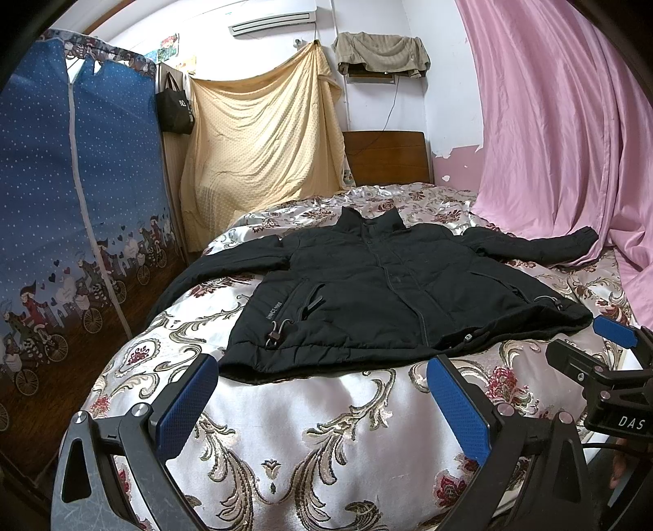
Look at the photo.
Point (469, 187) sits 1.4 meters from the camera.
Seen from the camera, point (385, 115) lies at a depth of 1.8 meters.
Looking through the camera, point (322, 175) is about 1.7 meters away.
